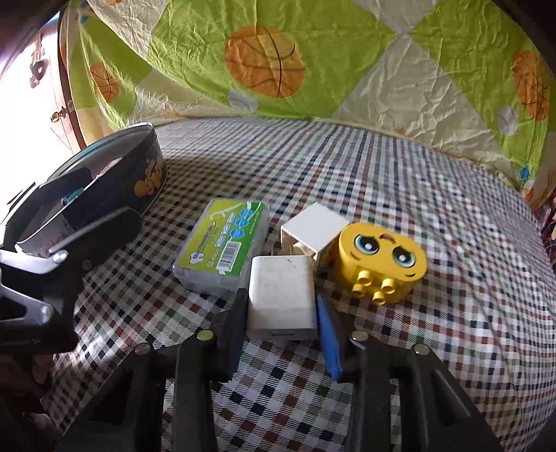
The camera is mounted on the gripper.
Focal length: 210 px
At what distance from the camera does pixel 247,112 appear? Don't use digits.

sixteen inches

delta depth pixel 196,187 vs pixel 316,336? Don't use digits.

five inches

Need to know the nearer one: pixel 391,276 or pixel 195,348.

pixel 195,348

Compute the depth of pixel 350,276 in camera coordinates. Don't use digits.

five inches

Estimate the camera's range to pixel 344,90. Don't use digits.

twelve inches

